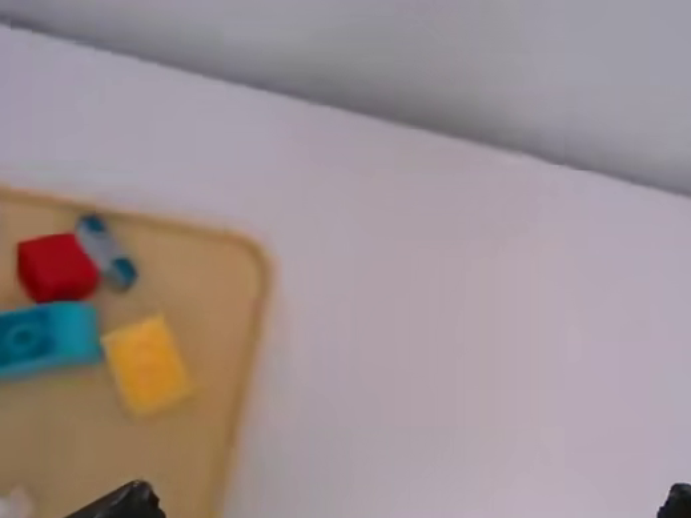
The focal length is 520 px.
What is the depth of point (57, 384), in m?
0.285
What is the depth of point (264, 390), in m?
0.308
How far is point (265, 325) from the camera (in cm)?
31.9
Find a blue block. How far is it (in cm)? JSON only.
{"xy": [33, 340], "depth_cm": 27.2}
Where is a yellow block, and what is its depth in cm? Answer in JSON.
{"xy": [148, 364], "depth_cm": 27.8}
